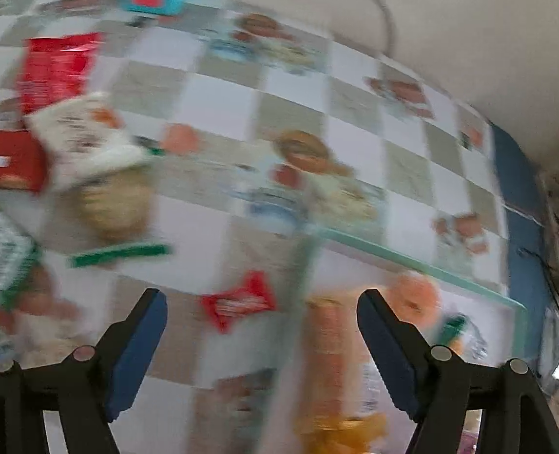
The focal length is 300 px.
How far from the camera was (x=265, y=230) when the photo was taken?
0.218 metres

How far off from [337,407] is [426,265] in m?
0.131

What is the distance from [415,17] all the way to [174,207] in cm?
36.4

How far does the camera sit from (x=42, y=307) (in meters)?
0.149

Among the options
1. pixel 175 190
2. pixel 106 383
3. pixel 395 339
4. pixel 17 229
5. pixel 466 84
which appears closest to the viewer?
pixel 106 383

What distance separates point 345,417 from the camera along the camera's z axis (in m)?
0.159

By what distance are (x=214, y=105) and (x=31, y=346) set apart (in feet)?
0.778

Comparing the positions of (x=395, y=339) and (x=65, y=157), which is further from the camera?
(x=65, y=157)

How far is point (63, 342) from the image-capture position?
148 millimetres

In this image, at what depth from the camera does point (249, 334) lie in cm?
19.2

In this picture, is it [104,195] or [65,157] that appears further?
[104,195]

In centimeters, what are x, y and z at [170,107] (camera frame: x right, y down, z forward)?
(-8.9, -9.9, 22.2)

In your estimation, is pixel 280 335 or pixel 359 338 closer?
pixel 359 338

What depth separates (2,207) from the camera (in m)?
0.153

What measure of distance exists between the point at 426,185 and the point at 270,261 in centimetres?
19.1

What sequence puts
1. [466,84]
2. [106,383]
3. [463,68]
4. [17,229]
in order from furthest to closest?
[466,84], [463,68], [17,229], [106,383]

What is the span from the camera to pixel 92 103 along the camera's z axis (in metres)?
0.171

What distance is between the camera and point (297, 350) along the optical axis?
197mm

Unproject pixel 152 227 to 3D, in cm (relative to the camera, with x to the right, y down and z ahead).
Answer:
(-8.6, 0.1, 19.1)

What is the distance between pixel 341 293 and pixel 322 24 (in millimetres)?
329

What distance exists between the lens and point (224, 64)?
0.254 m

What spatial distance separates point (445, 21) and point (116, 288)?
456 millimetres

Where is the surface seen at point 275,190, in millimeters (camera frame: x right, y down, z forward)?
(-3, -28, 230)
